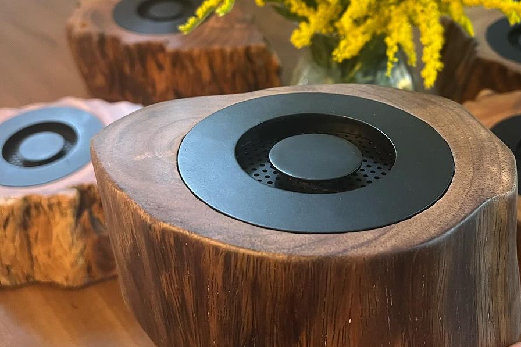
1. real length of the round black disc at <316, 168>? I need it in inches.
That's around 4.9 in.
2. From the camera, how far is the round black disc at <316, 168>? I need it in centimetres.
The round black disc at <316, 168> sits about 38.0 cm away.
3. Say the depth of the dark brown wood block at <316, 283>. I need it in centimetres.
It's roughly 33.2 cm from the lens.
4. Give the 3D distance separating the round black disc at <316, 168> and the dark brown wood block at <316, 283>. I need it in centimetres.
About 6.4 cm.
